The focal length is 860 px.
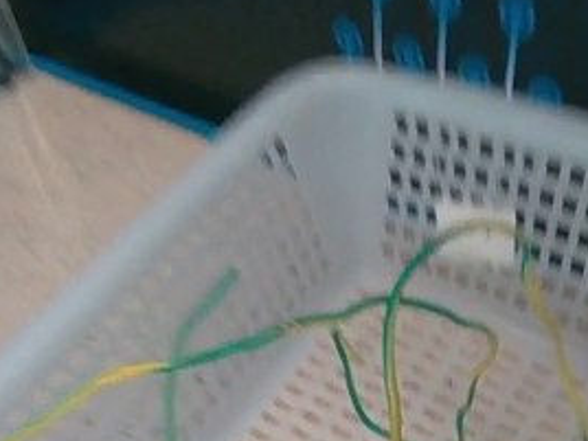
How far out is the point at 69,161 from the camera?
553 mm

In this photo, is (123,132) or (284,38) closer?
(284,38)

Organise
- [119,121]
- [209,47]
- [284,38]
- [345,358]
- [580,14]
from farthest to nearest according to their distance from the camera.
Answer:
[119,121]
[209,47]
[284,38]
[345,358]
[580,14]

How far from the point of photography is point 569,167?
14.19 inches

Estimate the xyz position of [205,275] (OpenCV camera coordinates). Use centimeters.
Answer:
(-3.8, 2.4, 36.7)

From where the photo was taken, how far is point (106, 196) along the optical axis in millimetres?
524

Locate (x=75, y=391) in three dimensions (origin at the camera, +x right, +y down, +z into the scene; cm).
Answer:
(-8.2, 6.4, 31.9)

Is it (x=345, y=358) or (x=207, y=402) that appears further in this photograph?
(x=345, y=358)

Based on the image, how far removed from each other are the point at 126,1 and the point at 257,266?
0.810ft

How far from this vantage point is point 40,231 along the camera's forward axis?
1.670 feet

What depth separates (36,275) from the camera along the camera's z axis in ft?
1.581

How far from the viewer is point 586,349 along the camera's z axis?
388 millimetres

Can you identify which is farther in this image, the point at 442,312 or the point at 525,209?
the point at 442,312

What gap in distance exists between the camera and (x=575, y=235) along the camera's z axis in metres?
0.372

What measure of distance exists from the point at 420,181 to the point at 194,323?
4.97 inches

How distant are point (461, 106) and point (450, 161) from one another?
0.026 metres

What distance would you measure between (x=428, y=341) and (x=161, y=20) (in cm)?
27.1

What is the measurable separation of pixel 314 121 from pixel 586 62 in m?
0.122

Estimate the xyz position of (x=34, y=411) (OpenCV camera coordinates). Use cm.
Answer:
(-9.4, 6.9, 30.5)

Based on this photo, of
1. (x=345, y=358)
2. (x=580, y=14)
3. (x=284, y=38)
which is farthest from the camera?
(x=284, y=38)

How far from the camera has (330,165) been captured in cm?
41.4

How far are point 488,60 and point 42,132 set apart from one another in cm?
30.5

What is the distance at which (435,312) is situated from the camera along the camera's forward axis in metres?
0.422
